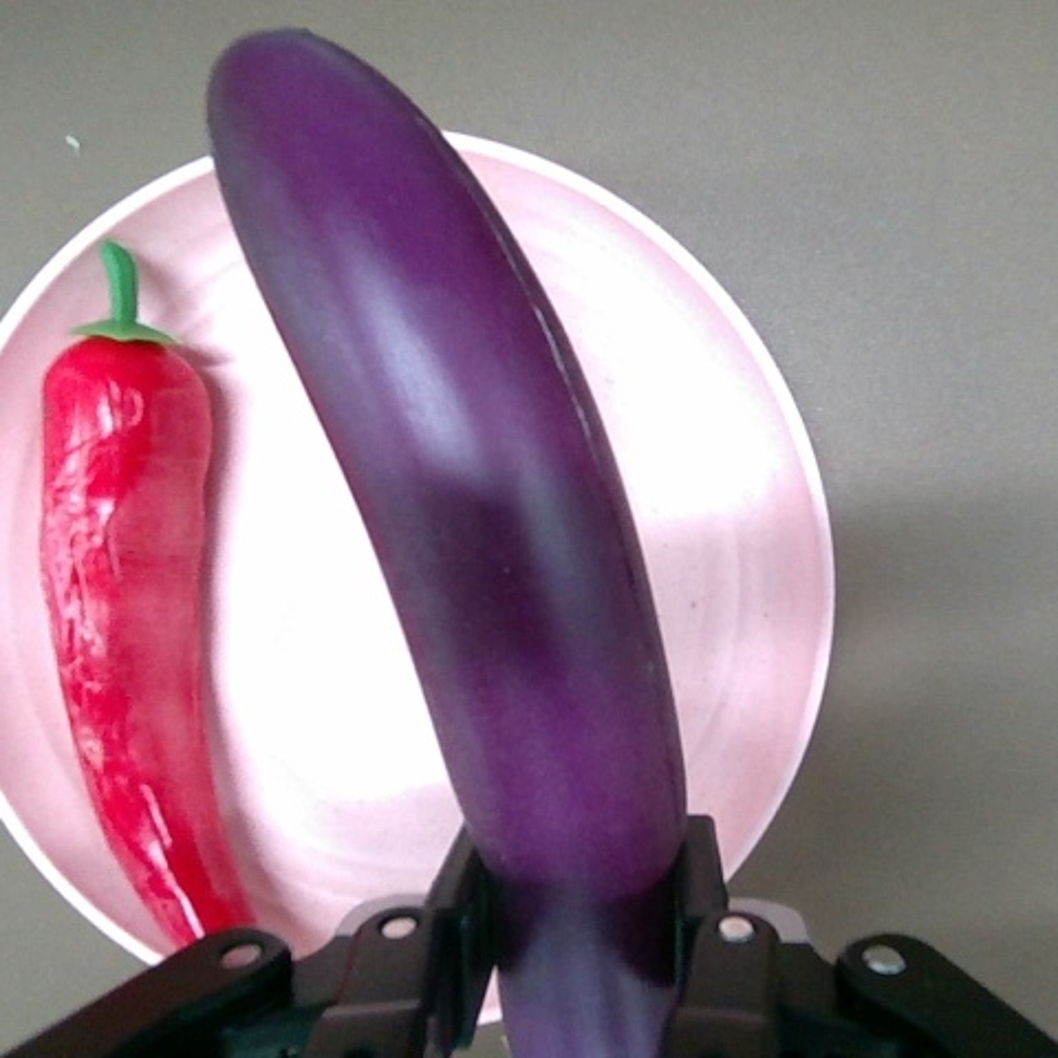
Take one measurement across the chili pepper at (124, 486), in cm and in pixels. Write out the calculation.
Actual size: about 14.9 cm
Edge pixels: (106, 243), (159, 924)
Apparent size = sqrt((159 - 106)^2 + (924 - 243)^2) = 683 px
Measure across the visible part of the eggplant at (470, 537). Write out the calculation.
Actual size: about 3.4 cm
Edge pixels: (381, 568), (621, 486)
Apparent size = sqrt((621 - 381)^2 + (568 - 486)^2) = 254 px
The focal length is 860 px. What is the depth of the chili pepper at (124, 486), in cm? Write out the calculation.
Depth = focal length * actual size / apparent size = 860 * 14.9 / 683 = 18.8 cm
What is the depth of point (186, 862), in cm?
18.8
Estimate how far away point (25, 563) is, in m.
0.19
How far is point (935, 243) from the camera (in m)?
0.20
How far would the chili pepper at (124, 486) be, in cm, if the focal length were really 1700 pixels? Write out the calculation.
Depth = focal length * actual size / apparent size = 1700 * 14.9 / 683 = 37.1 cm
